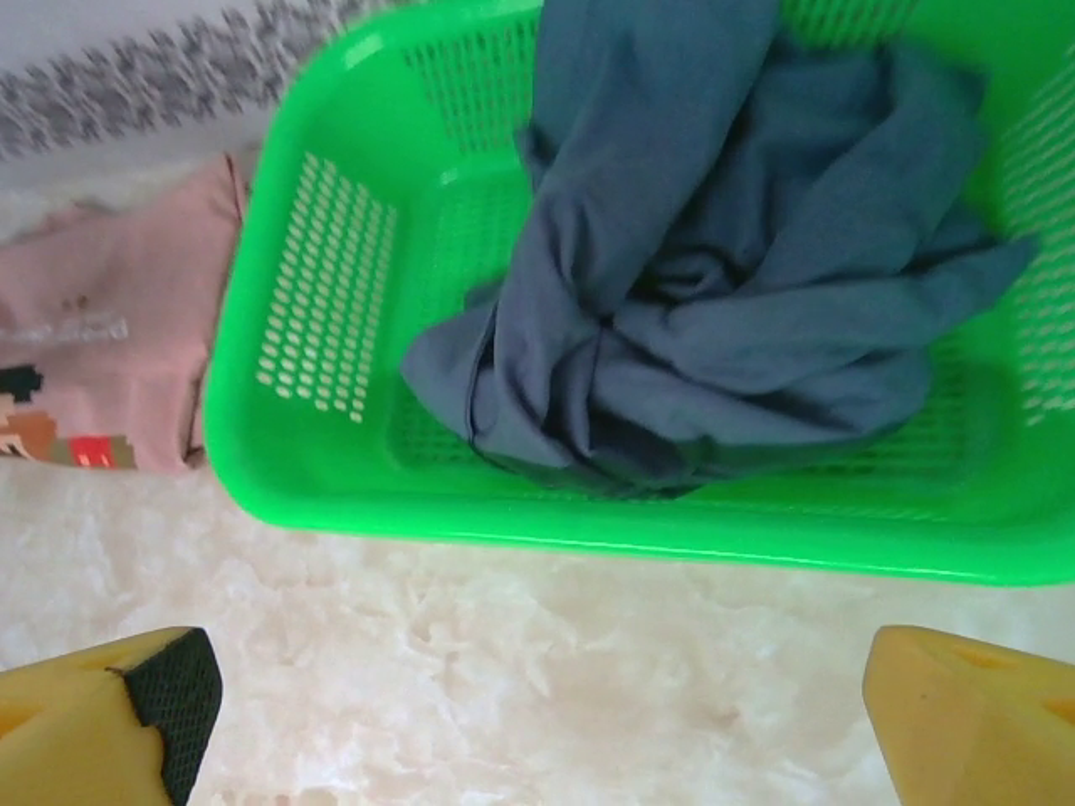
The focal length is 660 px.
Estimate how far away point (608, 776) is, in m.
0.29
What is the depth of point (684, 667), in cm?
29.3
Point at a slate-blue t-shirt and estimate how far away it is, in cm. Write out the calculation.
Pixel: (723, 286)
Edge pixels: (647, 487), (820, 50)
Apparent span = √((820 − 647)² + (487 − 50)²) = 470 px
Physical span ≈ 20.5 cm
Distance = focal length × physical span / apparent span = 660 × 20.5 / 470 = 28.8 cm
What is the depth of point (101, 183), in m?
0.56
